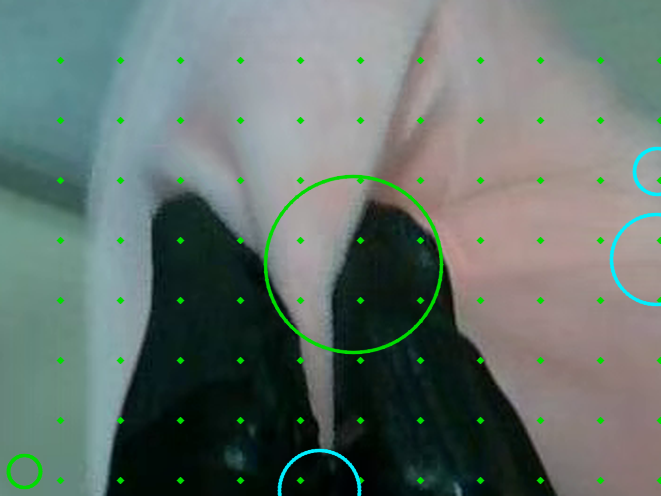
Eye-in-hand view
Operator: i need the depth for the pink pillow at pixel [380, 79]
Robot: 3.3 inches
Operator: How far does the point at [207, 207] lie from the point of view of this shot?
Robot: 2.9 inches
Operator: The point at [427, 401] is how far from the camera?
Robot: 2.5 inches
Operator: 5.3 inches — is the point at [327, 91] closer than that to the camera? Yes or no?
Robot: yes
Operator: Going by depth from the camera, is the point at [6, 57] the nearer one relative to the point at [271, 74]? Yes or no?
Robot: no
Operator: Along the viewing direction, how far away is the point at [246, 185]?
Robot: 2.9 inches
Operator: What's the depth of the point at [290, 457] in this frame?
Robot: 2.4 inches
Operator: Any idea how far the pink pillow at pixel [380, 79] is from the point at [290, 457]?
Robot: 1.7 inches
